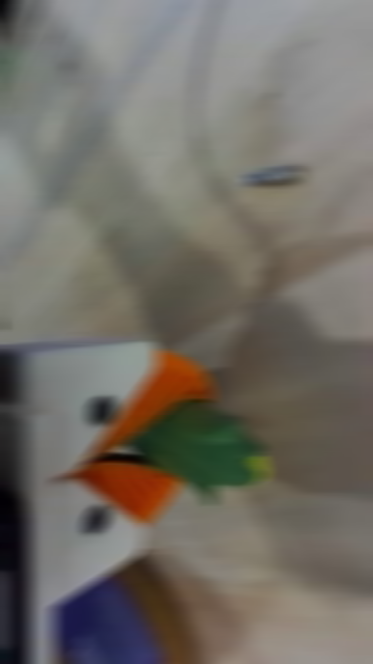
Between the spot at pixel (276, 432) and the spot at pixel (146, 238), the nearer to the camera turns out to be the spot at pixel (276, 432).
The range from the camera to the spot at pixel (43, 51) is 0.26 m.
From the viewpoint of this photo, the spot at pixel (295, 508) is 0.20 m away.
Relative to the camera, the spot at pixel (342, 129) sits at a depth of 0.16 m.
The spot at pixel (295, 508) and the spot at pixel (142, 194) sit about 0.19 m from each other.
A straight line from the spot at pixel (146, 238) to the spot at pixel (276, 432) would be 0.13 m long.
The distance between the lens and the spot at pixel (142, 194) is 0.22 m.
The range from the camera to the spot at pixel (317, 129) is 0.16 m.
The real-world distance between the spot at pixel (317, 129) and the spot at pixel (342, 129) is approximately 0.01 m.
